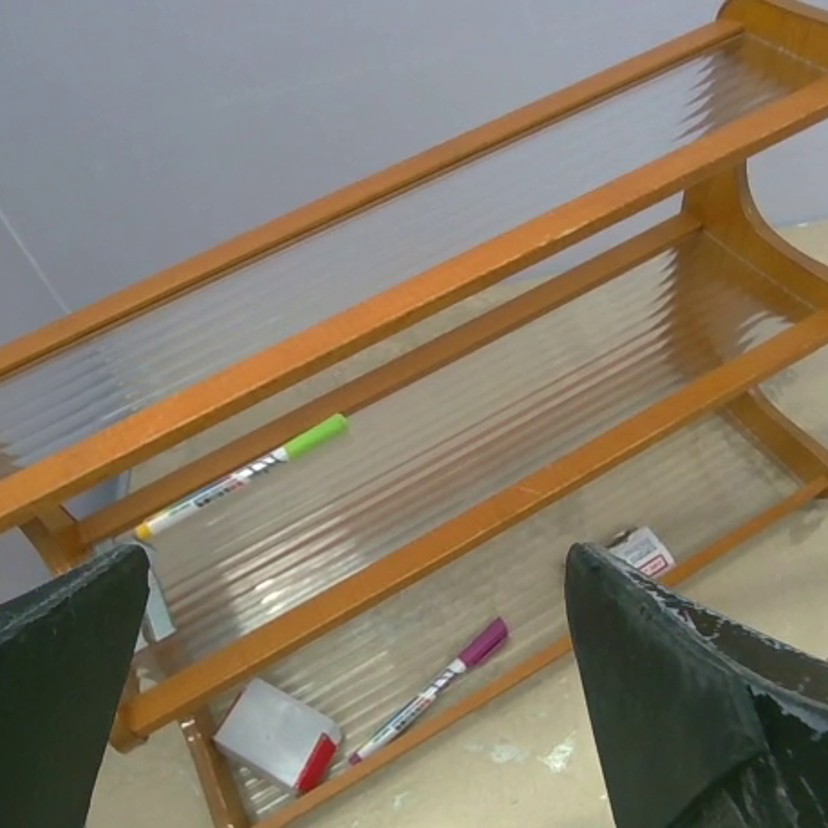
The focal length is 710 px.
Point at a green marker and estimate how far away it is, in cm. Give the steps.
Pixel: (335, 425)
Endpoints: (136, 536), (346, 419)
Size in pixels = √((346 − 136)² + (536 − 419)²) = 240 px
True size ≈ 14.3 cm
Distance from the camera = focal length × true size ÷ size in pixels = 710 × 14.3 ÷ 240 = 42.3 cm
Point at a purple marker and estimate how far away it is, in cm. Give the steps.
Pixel: (490, 637)
Endpoints: (362, 759), (505, 624)
Size in pixels = √((505 − 362)² + (759 − 624)²) = 197 px
True size ≈ 13.3 cm
Distance from the camera = focal length × true size ÷ size in pixels = 710 × 13.3 ÷ 197 = 47.9 cm
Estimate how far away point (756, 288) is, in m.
0.480
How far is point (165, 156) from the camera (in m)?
0.586
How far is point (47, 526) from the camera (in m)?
0.374
